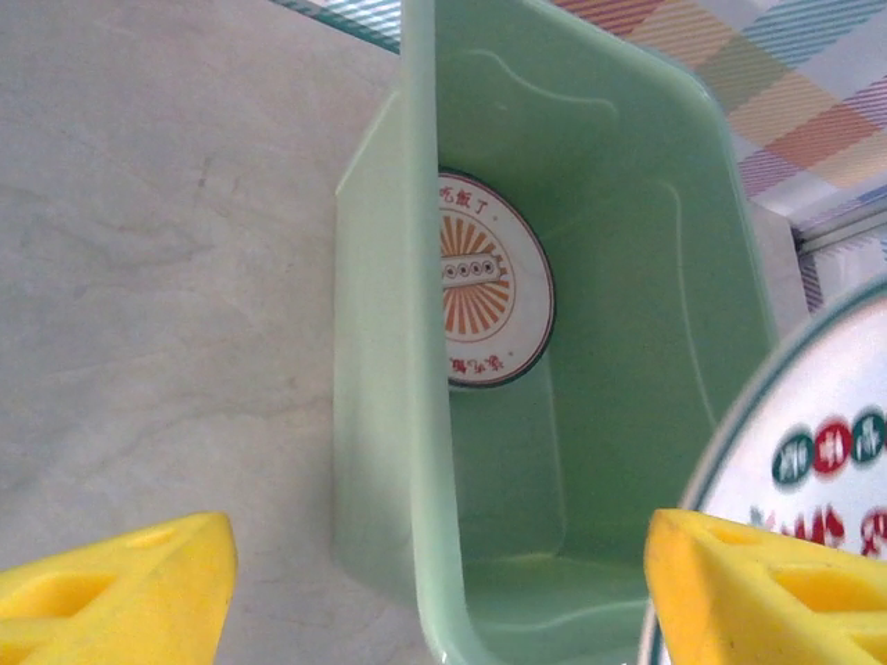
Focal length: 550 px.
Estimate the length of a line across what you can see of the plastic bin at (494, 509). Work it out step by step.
Physical size ≈ 29.4 cm
Edge pixels: (335, 330), (773, 335)
Size in the image = √((773 - 335)² + (335 - 330)²) = 438 px
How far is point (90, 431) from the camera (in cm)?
31.2
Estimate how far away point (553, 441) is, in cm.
47.5
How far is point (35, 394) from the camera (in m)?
0.304
